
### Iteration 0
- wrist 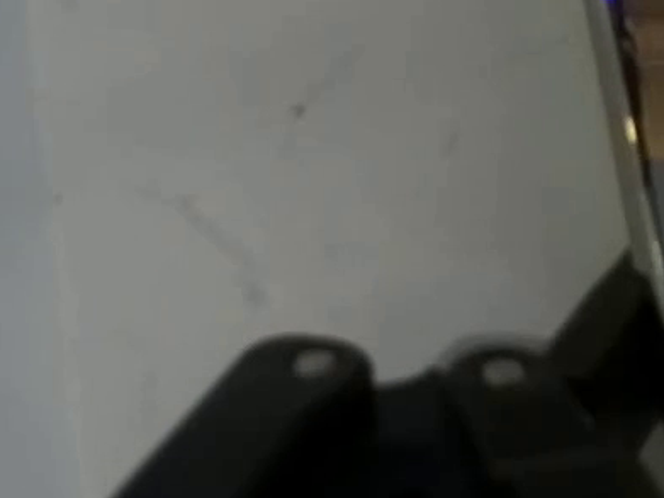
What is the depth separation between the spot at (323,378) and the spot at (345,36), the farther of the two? roughly 0.050 m
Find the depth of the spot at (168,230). roughly 0.169 m
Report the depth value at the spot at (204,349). roughly 0.167 m
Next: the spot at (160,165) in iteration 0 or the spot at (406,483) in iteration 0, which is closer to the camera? the spot at (406,483) in iteration 0

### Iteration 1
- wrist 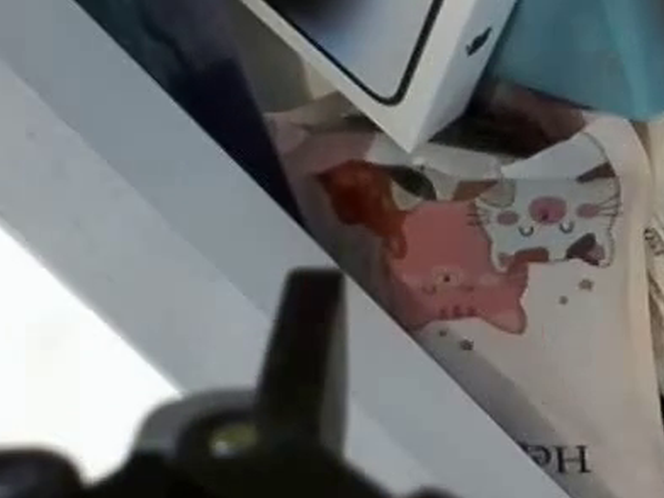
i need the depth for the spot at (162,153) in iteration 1 roughly 0.410 m
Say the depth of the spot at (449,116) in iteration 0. roughly 0.170 m
